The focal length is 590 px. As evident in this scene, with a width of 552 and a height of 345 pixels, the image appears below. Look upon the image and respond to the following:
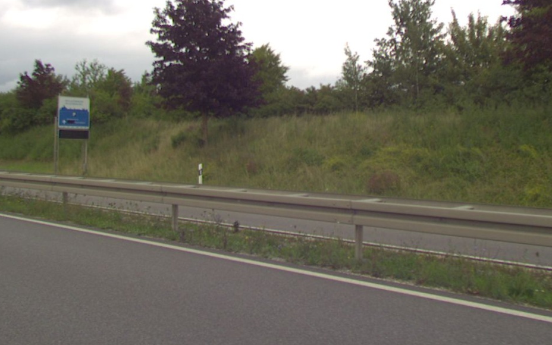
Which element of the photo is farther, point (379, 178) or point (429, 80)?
point (429, 80)

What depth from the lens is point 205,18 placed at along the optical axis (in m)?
34.6

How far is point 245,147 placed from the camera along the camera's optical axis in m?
32.8

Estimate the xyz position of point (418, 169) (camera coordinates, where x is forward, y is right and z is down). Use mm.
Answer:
(22807, 5524, -118)

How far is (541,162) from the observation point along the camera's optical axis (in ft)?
67.3

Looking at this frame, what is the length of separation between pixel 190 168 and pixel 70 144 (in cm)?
2353

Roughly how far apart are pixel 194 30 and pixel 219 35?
1.46 m

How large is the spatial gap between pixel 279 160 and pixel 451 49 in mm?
11329

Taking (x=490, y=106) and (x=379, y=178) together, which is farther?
(x=490, y=106)

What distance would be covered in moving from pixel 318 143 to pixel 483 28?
11890 mm

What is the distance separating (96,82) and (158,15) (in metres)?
43.5

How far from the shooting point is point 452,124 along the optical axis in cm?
2553

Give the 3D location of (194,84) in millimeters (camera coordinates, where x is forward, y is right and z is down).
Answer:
(34863, -4756, -5074)

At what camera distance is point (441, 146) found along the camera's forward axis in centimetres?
2413

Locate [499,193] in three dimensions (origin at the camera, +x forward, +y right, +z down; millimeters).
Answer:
(19754, 7534, 678)

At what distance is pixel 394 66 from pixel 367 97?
236cm

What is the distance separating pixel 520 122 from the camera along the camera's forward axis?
2308 centimetres

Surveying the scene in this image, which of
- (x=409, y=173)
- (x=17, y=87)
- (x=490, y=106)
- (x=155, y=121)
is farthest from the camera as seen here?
(x=17, y=87)

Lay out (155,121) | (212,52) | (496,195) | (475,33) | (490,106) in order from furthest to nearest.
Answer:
(155,121), (212,52), (475,33), (490,106), (496,195)

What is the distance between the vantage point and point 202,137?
35.1 metres

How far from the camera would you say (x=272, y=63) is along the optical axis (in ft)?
147

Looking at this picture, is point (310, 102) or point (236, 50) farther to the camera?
point (310, 102)

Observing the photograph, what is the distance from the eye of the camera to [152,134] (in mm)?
46555
